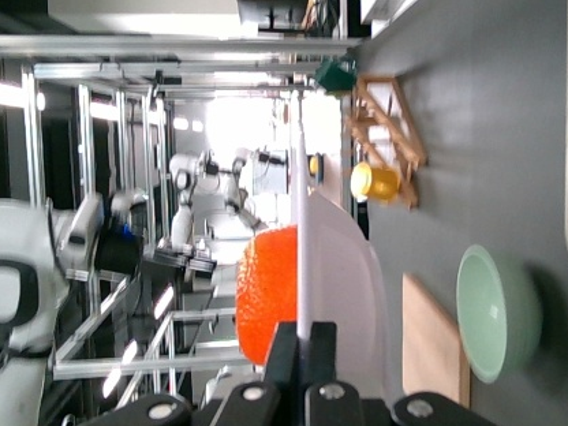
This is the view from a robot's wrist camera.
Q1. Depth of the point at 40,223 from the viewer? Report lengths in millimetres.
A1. 777 mm

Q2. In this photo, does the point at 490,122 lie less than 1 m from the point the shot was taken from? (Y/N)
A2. Y

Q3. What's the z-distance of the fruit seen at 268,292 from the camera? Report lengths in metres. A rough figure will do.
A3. 0.22 m

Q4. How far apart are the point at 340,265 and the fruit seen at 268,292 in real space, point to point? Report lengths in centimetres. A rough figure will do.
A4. 4 cm

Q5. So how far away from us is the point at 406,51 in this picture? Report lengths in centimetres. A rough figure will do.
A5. 103 cm

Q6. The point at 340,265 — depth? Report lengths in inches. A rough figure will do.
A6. 7 in

